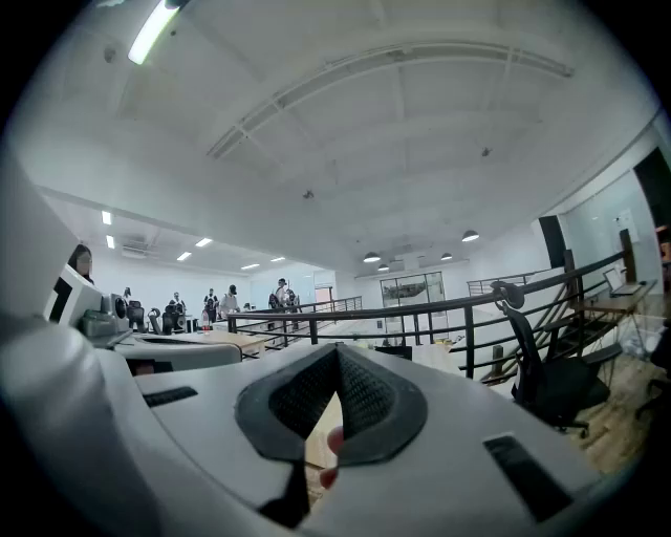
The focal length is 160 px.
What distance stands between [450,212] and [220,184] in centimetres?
619.9

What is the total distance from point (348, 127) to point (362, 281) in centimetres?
618.4

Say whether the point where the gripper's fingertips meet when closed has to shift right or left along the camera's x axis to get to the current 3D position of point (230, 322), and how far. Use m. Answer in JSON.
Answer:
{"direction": "left", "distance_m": 1.606}

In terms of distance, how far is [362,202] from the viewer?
13.630 feet

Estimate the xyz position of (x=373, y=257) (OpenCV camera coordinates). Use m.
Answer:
(1.166, -0.249, 4.860)

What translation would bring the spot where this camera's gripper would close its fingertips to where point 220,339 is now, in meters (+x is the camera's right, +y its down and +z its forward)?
(-1.381, 0.835, 1.453)

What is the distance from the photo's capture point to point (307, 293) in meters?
6.184

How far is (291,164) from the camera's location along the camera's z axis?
271.6 cm

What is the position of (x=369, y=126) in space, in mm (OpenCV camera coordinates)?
(538, -2252, 2057)

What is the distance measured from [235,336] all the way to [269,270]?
16.673ft

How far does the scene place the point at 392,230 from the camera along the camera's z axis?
5.666 m

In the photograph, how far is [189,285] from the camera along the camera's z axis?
4.709 meters

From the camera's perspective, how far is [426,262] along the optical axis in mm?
6365

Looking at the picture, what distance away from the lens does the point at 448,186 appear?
3.372m

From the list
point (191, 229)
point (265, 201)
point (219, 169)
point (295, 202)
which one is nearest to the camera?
point (191, 229)

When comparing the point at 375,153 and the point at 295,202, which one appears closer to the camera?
the point at 375,153

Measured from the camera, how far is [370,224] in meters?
5.297

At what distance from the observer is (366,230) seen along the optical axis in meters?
5.608

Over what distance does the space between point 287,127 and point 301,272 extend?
513.8cm

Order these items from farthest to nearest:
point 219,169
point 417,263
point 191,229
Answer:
point 417,263 → point 219,169 → point 191,229

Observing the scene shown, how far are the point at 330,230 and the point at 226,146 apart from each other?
13.139 ft

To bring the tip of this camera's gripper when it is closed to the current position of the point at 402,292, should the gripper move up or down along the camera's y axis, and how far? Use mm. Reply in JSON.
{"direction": "down", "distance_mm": 1135}

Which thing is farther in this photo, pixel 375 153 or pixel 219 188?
pixel 375 153

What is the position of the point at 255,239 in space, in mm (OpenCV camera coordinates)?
(-1541, -491, 2811)

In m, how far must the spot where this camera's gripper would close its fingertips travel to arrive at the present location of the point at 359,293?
7.310

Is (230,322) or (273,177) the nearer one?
(230,322)

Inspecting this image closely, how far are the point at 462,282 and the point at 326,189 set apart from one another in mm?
6461
